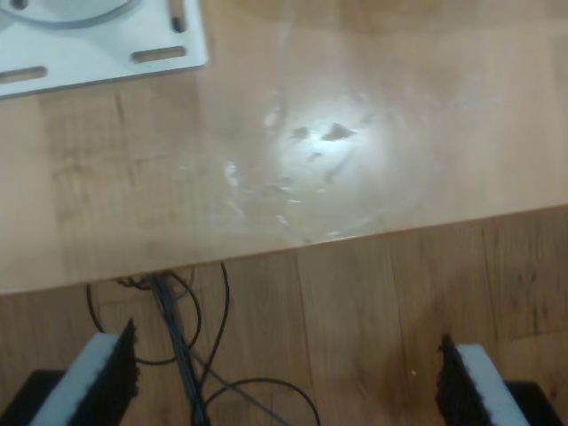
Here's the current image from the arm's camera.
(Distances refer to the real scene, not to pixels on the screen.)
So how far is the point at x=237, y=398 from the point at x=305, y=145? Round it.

32 in

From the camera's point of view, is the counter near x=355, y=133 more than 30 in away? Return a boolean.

false

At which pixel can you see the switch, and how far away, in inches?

I can't see the switch here.

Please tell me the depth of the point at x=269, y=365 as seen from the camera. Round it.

41 in

